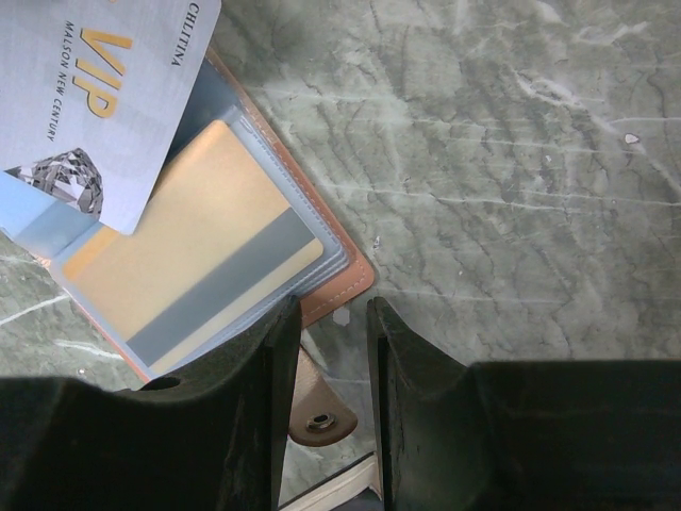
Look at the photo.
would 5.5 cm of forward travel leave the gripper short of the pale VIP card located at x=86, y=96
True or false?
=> False
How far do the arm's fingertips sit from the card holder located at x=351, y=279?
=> Roughly 0.9 cm
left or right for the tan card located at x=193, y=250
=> Left
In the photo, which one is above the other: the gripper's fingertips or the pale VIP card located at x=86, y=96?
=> The pale VIP card located at x=86, y=96
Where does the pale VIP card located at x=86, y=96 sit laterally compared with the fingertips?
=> Left 7.1 cm
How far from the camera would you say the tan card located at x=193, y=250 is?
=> Roughly 14.2 cm
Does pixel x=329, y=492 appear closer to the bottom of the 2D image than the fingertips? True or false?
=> True
